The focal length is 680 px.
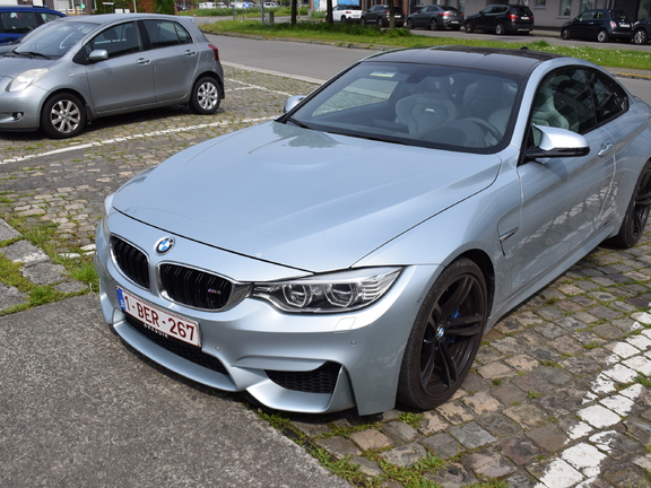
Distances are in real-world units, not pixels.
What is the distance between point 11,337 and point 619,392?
11.0 feet

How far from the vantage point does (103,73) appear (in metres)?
9.48

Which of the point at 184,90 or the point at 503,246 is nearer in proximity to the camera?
the point at 503,246

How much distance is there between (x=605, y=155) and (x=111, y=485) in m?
3.59

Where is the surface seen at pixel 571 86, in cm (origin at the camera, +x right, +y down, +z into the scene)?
(162, -104, 446)

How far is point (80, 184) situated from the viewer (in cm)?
699

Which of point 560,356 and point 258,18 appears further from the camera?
point 258,18

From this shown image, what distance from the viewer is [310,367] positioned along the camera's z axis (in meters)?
2.80

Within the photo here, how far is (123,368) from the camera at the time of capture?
3549mm

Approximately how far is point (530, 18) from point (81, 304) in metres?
35.7

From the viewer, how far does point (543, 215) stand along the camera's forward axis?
3.79 meters

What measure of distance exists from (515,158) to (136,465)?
2.45 meters

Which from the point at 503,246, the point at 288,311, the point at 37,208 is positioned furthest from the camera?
the point at 37,208

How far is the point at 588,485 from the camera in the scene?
9.04 ft

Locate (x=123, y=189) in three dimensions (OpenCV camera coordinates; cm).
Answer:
(-113, -31, 378)

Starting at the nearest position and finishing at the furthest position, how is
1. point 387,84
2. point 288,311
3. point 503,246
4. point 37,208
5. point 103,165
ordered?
point 288,311 → point 503,246 → point 387,84 → point 37,208 → point 103,165

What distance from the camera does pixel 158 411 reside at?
3173 mm

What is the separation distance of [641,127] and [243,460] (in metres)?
3.99

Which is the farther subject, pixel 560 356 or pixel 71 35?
pixel 71 35

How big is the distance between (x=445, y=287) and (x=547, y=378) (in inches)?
40.0

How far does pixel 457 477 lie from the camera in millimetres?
2798

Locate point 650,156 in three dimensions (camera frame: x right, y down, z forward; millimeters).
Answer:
(2545, -686, 5293)

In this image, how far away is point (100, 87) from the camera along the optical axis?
31.1 feet
